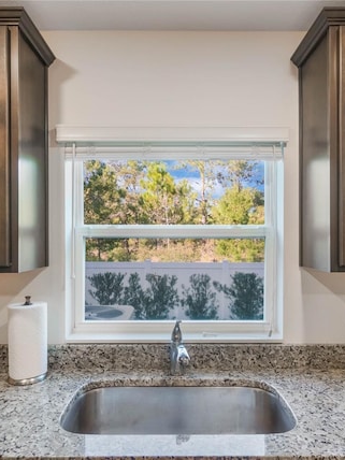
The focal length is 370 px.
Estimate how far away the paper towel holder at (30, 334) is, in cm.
154.2
